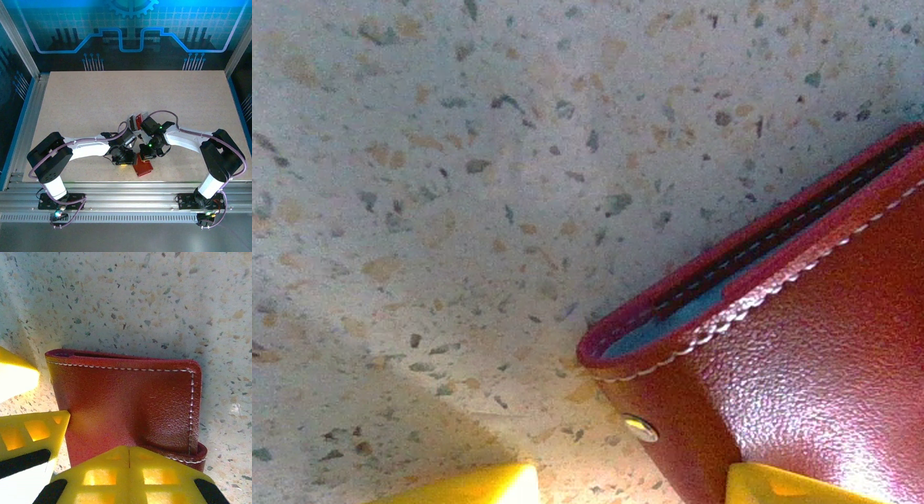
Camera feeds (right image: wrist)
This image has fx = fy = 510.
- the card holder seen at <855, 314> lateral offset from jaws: Right: 0.037 meters
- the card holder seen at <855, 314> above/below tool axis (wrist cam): Up: 0.034 meters
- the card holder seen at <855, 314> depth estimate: 0.081 meters
